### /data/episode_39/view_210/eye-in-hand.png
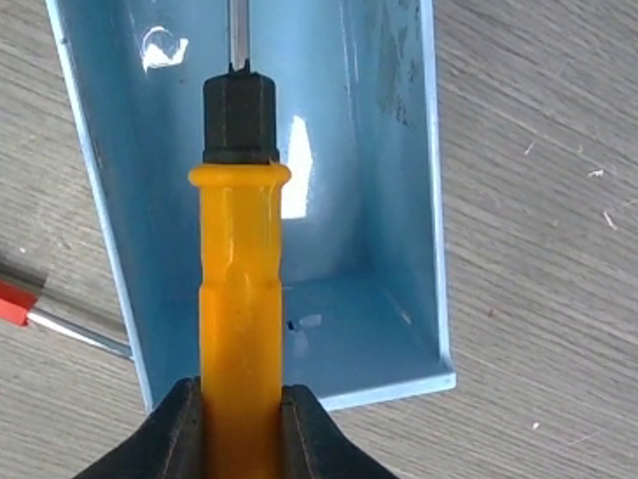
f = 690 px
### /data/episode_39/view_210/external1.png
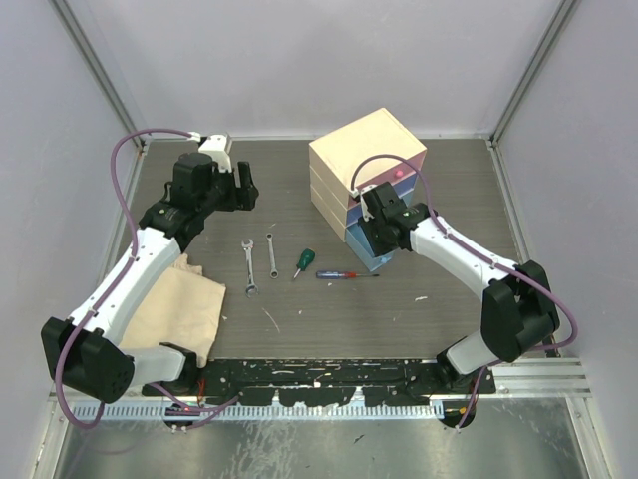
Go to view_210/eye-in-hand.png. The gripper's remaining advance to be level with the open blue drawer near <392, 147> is 61 millimeters.
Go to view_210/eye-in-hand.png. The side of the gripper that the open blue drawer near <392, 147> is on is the right.
